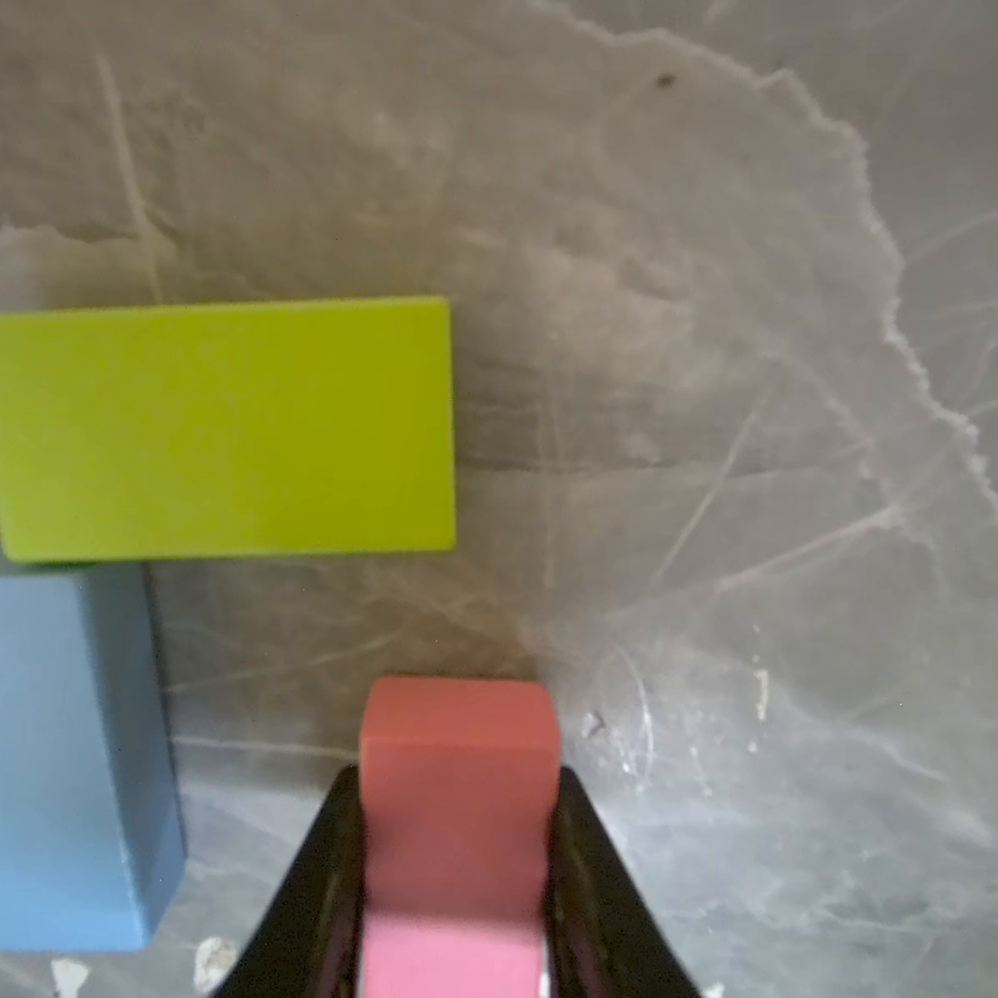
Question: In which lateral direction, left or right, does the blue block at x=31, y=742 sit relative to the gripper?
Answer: Left.

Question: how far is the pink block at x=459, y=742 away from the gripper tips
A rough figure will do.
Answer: Approximately 2 centimeters.

